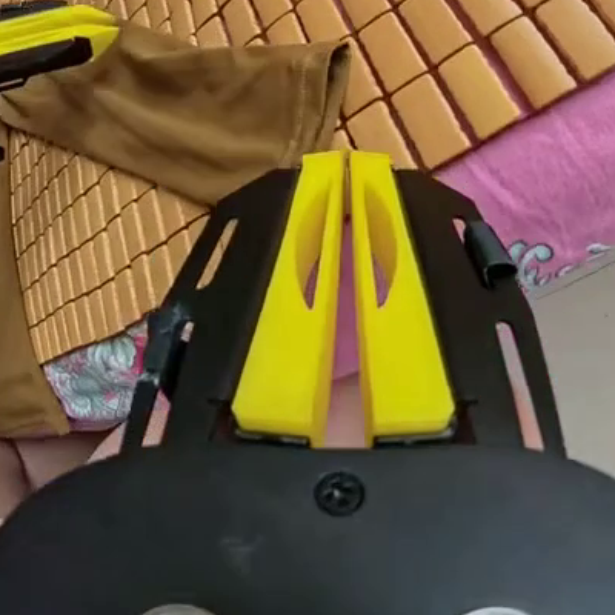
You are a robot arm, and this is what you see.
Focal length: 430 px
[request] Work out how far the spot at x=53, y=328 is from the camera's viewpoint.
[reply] 426 mm
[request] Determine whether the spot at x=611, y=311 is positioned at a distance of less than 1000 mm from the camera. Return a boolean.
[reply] true
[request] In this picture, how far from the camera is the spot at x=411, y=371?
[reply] 71 mm
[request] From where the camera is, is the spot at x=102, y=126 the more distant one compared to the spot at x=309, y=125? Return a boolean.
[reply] true
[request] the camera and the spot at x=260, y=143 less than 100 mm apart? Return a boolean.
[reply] false
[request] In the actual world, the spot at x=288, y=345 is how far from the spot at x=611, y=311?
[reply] 746 mm
